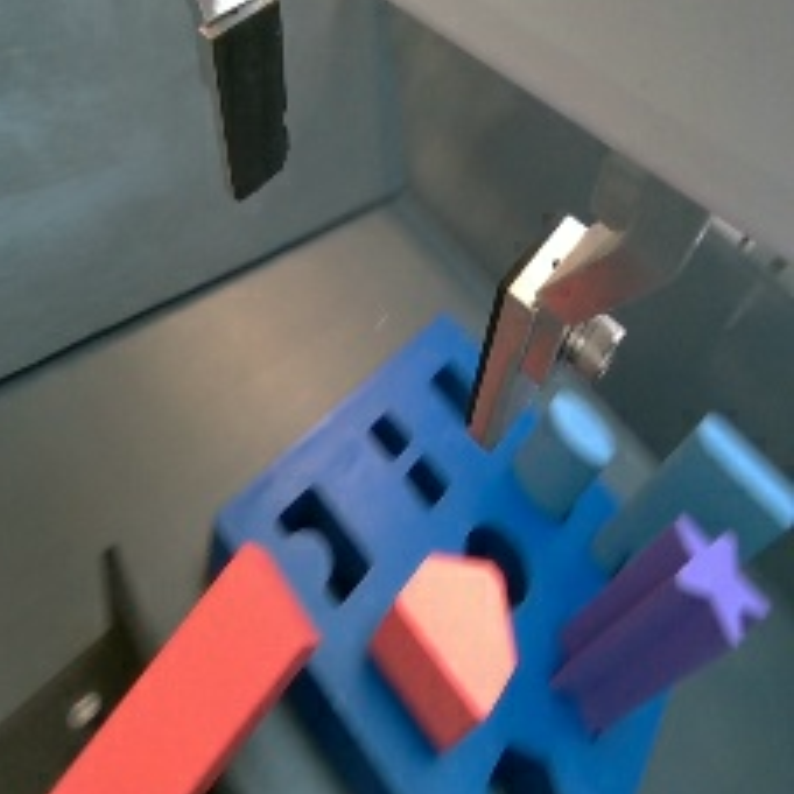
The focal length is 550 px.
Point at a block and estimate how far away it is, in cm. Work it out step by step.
Location: (250, 638)
Opposite edges: (140, 683), (231, 754)
Size in pixels = sqrt((231 - 140)**2 + (754 - 683)**2) = 115 px
Actual size ~ 4.2 cm
Distance from the camera = focal length * actual size / size in pixels = 550 * 4.2 / 115 = 20.1 cm
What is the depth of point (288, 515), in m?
0.321
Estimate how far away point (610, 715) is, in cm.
27.7
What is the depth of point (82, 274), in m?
0.380
